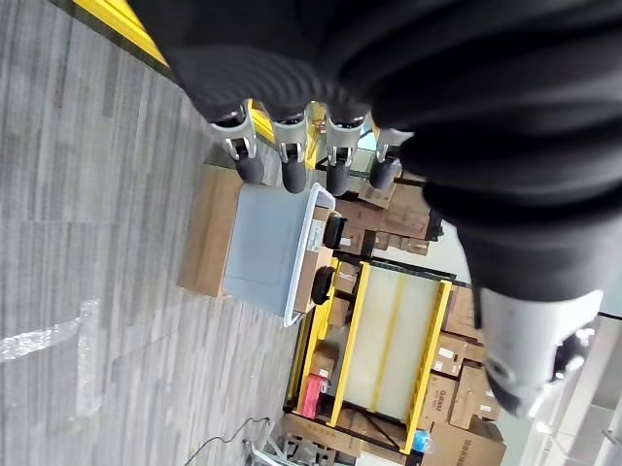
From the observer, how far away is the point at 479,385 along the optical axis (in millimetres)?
2845

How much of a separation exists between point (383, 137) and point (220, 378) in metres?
1.92

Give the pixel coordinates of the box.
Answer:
[261, 248]

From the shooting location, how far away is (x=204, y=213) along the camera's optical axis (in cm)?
125.8

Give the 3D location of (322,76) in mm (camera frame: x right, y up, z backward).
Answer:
(1, 40, -69)

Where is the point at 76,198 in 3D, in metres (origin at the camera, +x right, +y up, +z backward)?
(-0.632, 0.142, -0.799)

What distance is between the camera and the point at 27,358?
76.7cm

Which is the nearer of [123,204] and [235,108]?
[235,108]

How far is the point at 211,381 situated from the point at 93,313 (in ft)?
3.09

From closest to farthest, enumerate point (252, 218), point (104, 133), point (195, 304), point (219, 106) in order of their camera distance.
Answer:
point (219, 106) → point (104, 133) → point (252, 218) → point (195, 304)

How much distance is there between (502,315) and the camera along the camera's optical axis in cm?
7.5

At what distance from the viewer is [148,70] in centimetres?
90.8

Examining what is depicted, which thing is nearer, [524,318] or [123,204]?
[524,318]

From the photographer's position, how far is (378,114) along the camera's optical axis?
0.220 feet

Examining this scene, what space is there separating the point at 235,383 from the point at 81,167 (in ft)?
5.37

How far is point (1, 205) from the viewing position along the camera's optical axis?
0.65 metres

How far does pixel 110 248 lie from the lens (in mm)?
927

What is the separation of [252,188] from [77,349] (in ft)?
2.52
